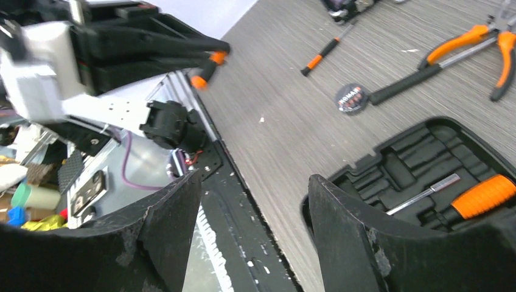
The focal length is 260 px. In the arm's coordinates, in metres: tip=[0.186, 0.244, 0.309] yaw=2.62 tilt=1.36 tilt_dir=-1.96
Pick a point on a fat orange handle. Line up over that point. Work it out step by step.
Fat orange handle: at (490, 194)
Spot straight below the gripper: (363, 233)
Error right in the image ≈ 0.151 m
Error up in the image ≈ 0.029 m
Image right, in the arm's axes = (cos(yaw), sin(yaw)) = (cos(2.62), sin(2.62)) = (-0.867, 0.498)
Image up, in the arm's axes = (-sin(yaw), cos(yaw)) = (-0.498, -0.867)
Move = error right × image right + error up × image up = 0.151 × (-0.867, 0.498) + 0.029 × (-0.498, -0.867) = (-0.145, 0.050) m
New position = tip + move = (0.186, 0.244) + (-0.145, 0.050) = (0.041, 0.294) m
Distance to move = √((-0.145)² + 0.050²) = 0.153 m
Lined up before the move (within 0.02 m)? 0.153 ≥ 0.02, so no
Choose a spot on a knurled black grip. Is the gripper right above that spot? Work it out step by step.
Knurled black grip: at (378, 97)
Spot straight below the gripper: (363, 233)
Error right in the image ≈ 0.061 m
Error up in the image ≈ 0.206 m
Image right, in the arm's axes = (cos(yaw), sin(yaw)) = (cos(2.62), sin(2.62)) = (-0.867, 0.498)
Image up, in the arm's axes = (-sin(yaw), cos(yaw)) = (-0.498, -0.867)
Move = error right × image right + error up × image up = 0.061 × (-0.867, 0.498) + 0.206 × (-0.498, -0.867) = (-0.155, -0.148) m
New position = tip + move = (0.186, 0.244) + (-0.155, -0.148) = (0.031, 0.096) m
Distance to move = √((-0.155)² + (-0.148)²) = 0.214 m
Lined up (within 0.02 m)? 0.214 ≥ 0.02, so no
